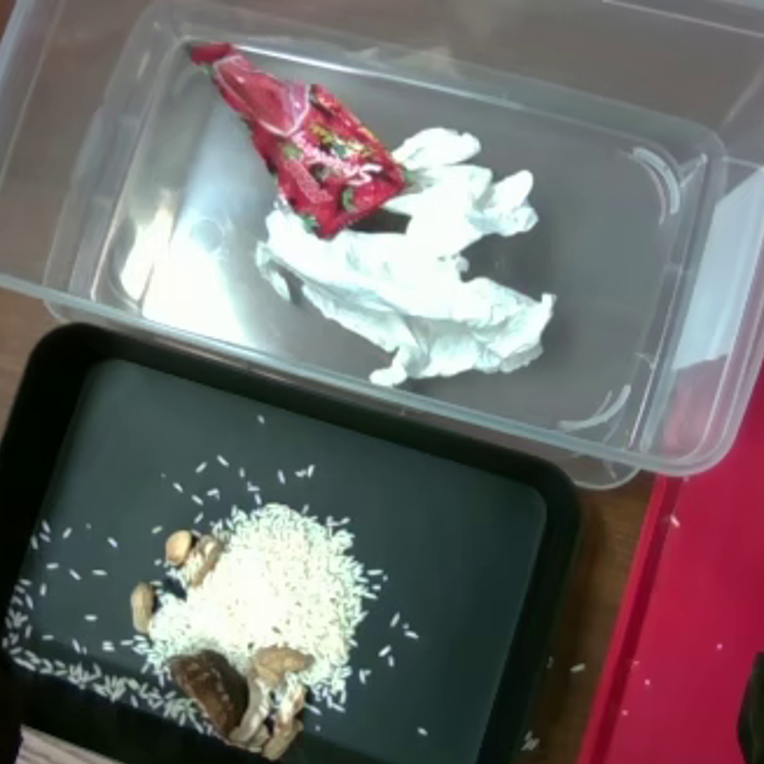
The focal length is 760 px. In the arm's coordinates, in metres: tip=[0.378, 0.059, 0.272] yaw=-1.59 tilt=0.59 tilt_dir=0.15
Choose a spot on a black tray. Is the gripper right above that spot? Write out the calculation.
Black tray: pixel (132, 410)
Where the gripper would land: (438, 565)
Offset right in the image ≈ -0.158 m
Offset up in the image ≈ 0.077 m
Image right, in the arm's axes = (cos(yaw), sin(yaw)) = (cos(-1.59), sin(-1.59)) = (-0.019, -1.000)
Image up, in the arm's axes = (-sin(yaw), cos(yaw)) = (1.000, -0.019)
Move = offset right · image right + offset up · image up = -0.158 · (-0.019, -1.000) + 0.077 · (1.000, -0.019) = (0.080, 0.157) m
Goal = tip + move = (0.378, 0.059) + (0.080, 0.157) = (0.458, 0.216) m
Distance to move = √(0.080² + 0.157²) = 0.176 m
Lined up (within 0.02 m)? 0.176 ≥ 0.02, so no
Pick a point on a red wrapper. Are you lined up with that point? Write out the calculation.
Red wrapper: pixel (339, 176)
Where the gripper would land: (438, 565)
Offset right in the image ≈ -0.046 m
Offset up in the image ≈ 0.184 m
Image right, in the arm's axes = (cos(yaw), sin(yaw)) = (cos(-1.59), sin(-1.59)) = (-0.019, -1.000)
Image up, in the arm's axes = (-sin(yaw), cos(yaw)) = (1.000, -0.019)
Move = offset right · image right + offset up · image up = -0.046 · (-0.019, -1.000) + 0.184 · (1.000, -0.019) = (0.185, 0.043) m
Goal = tip + move = (0.378, 0.059) + (0.185, 0.043) = (0.563, 0.102) m
Distance to move = √(0.185² + 0.043²) = 0.190 m
Lined up (within 0.02 m)? 0.190 ≥ 0.02, so no
